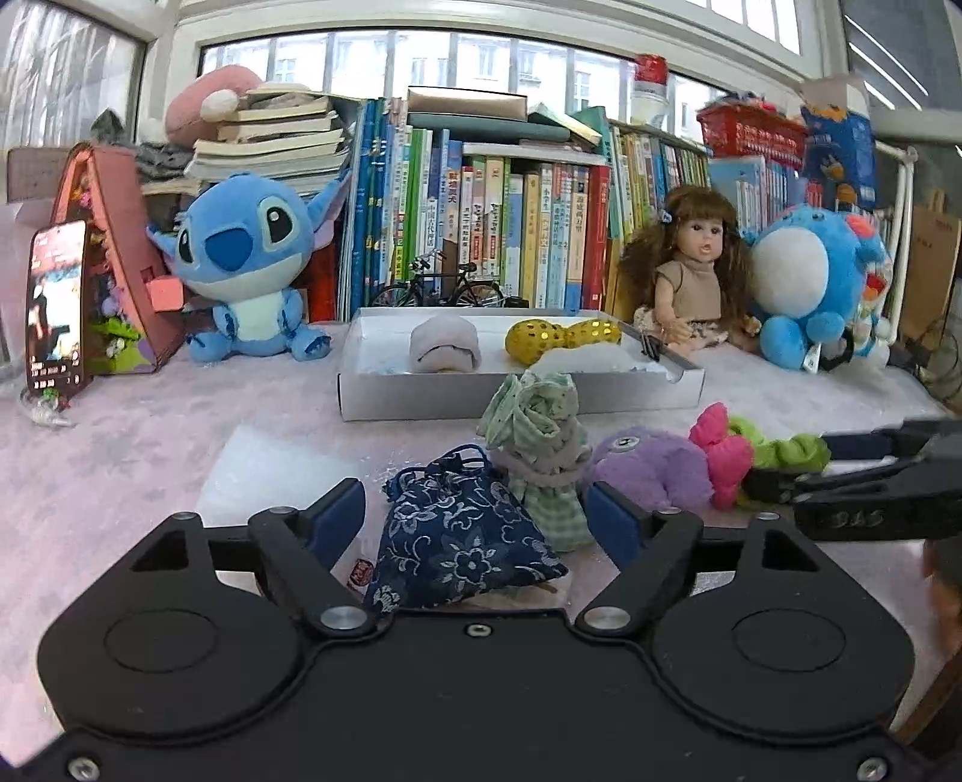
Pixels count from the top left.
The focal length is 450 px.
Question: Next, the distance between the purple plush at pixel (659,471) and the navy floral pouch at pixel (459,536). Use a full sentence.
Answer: The Euclidean distance from the purple plush at pixel (659,471) to the navy floral pouch at pixel (459,536) measures 4.6 inches.

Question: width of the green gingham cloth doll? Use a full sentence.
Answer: The span of the green gingham cloth doll from edge to edge is 1.6 inches.

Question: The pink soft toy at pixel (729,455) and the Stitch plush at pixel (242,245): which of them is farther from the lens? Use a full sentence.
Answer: Between the pink soft toy at pixel (729,455) and the Stitch plush at pixel (242,245), the more distant from the lens is the Stitch plush.

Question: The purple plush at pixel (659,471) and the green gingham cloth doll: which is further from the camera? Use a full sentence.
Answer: For the purple plush at pixel (659,471) versus the green gingham cloth doll, the deeper object is the purple plush.

